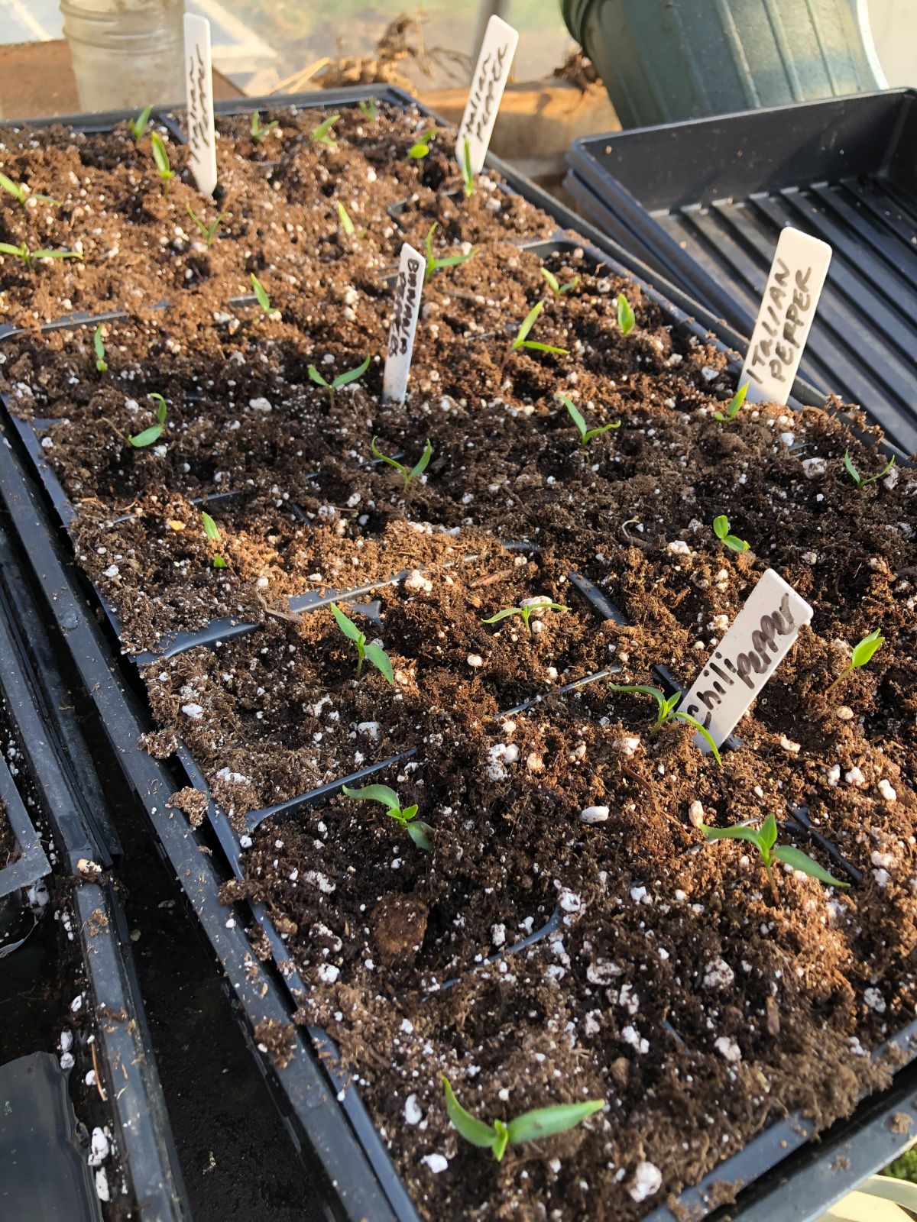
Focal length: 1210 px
I need to know which of the small green sprout at <519, 1124> and the plant label with handwriting at <199, 101> is farther from the camera. Reply in plain English.
In this photo, of the small green sprout at <519, 1124> and the plant label with handwriting at <199, 101>, the more distant one is the plant label with handwriting.
How much does the small green sprout at <519, 1124> measure along its longest side, in inches? Reply in plain English.
A ruler laid along the small green sprout at <519, 1124> would read about 1.4 inches.
Any idea how far the plant label with handwriting at <199, 101> is from the small green sprout at <519, 1124>, in inches? Reply in plain English.
Going straight from the plant label with handwriting at <199, 101> to the small green sprout at <519, 1124> covers 18.1 inches.
